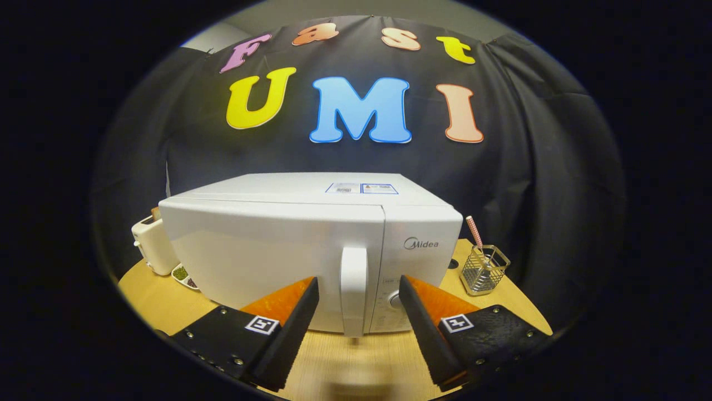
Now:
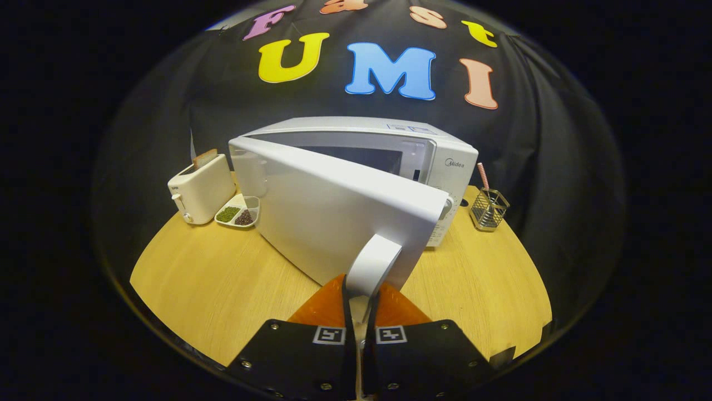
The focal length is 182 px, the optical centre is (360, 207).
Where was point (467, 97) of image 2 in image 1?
[448, 132]
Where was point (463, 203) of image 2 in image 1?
[451, 264]
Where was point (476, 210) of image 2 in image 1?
[467, 272]
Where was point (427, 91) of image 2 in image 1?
[402, 131]
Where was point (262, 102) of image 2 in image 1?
[229, 149]
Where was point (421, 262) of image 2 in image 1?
[387, 355]
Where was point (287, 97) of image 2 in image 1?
[252, 146]
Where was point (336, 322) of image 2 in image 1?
on the gripper
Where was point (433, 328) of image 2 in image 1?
on the gripper
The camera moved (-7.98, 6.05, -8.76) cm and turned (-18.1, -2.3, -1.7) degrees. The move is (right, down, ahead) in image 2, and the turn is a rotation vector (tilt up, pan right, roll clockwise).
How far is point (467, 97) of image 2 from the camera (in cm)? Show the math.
Match in image 1: (448, 132)
Lens distortion: too large to triangulate
Depth by eye ≈ 49.1 cm
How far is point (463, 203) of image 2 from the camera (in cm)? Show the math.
Match in image 1: (451, 264)
Lens distortion: too large to triangulate
Depth by eye ≈ 53.5 cm
